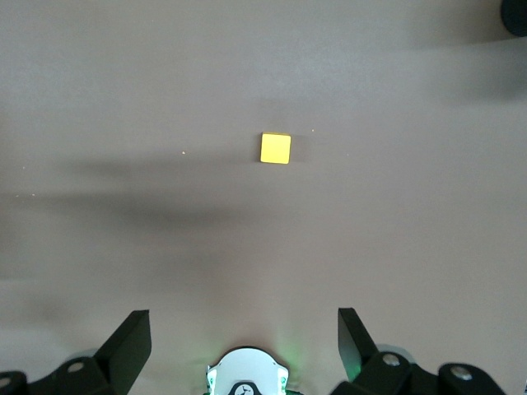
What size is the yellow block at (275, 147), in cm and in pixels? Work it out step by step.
Actual size ≈ 5.3 cm
Edge pixels: (274, 163), (277, 132)
Size in the image = √((277 − 274)² + (163 − 132)²) = 31 px
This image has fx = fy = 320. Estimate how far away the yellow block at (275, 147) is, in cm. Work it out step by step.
Distance from the camera = focal length × actual size ÷ size in the image = 320 × 5.3 ÷ 31 = 54.7 cm
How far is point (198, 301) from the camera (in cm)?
70.9
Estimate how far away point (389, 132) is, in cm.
60.0
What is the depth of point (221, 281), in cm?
69.4
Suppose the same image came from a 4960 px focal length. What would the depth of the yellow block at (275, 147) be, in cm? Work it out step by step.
Distance from the camera = focal length × actual size ÷ size in the image = 4960 × 5.3 ÷ 31 = 848.0 cm
